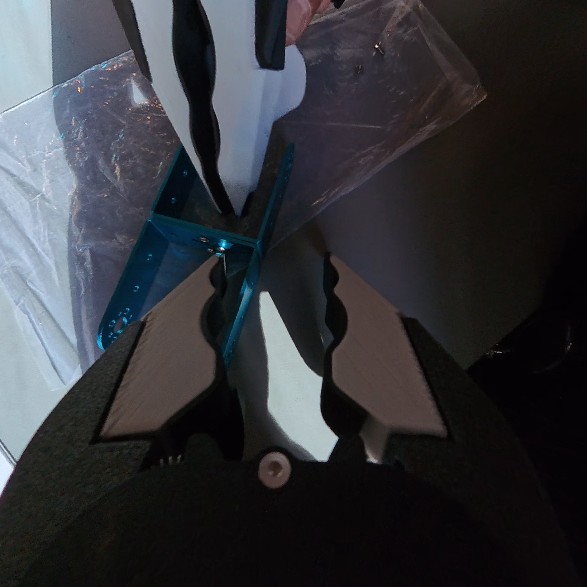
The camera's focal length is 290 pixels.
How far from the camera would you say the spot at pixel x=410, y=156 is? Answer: Its depth is about 0.175 m.
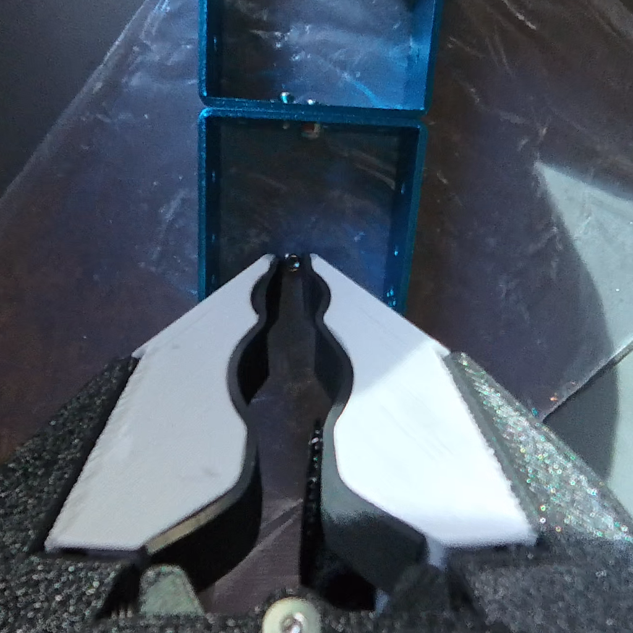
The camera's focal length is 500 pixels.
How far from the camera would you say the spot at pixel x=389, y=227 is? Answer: Its depth is about 0.153 m.
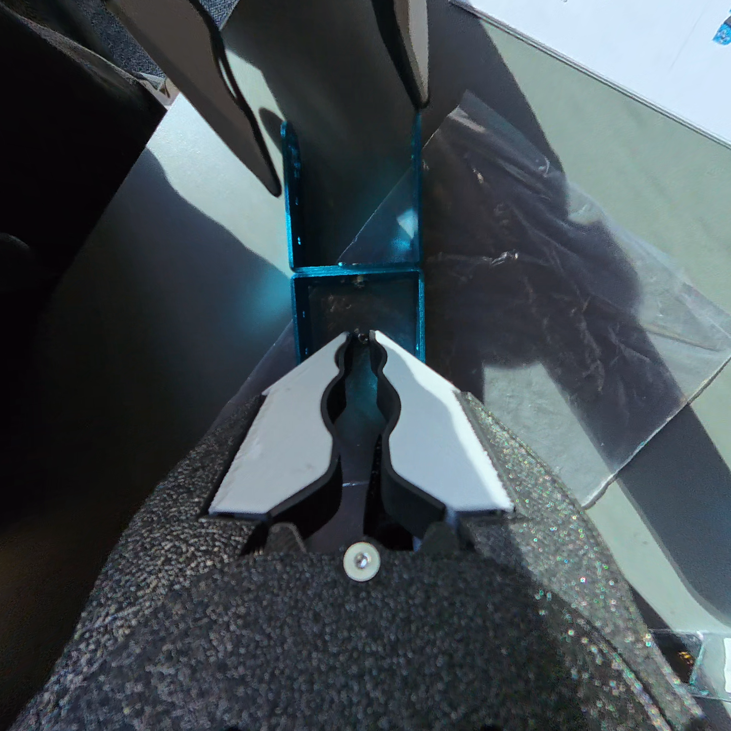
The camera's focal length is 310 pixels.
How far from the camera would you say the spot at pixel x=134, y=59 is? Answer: Its depth is about 0.767 m.
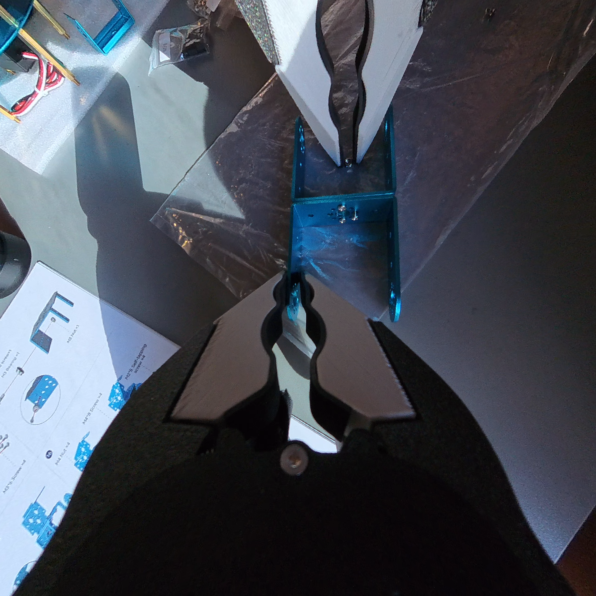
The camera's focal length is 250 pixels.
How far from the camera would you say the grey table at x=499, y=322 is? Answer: Its depth is about 0.130 m.
